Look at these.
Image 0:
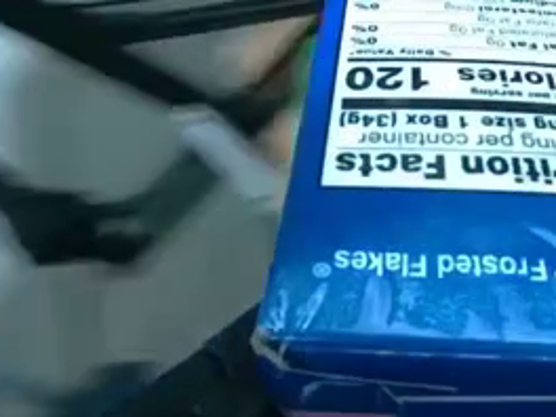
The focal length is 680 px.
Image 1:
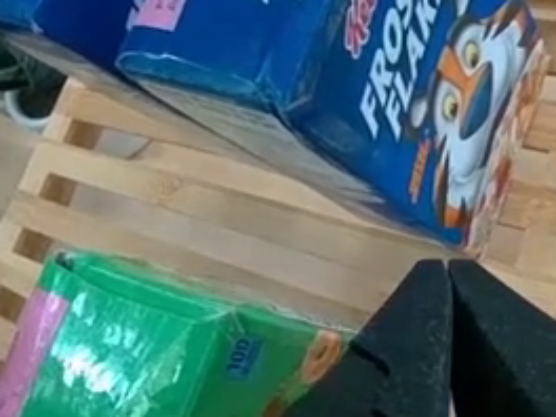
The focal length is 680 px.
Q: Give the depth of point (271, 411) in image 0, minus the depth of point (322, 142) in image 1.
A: -6.0 cm.
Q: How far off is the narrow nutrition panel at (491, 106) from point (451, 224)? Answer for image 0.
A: 2.3 cm.
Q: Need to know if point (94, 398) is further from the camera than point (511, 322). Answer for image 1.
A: Yep.
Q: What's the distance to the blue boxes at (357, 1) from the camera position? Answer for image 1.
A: 12.3 cm.
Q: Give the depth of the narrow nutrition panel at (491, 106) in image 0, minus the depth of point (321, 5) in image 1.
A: -3.2 cm.
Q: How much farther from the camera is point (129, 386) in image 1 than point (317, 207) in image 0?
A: 3.6 cm.
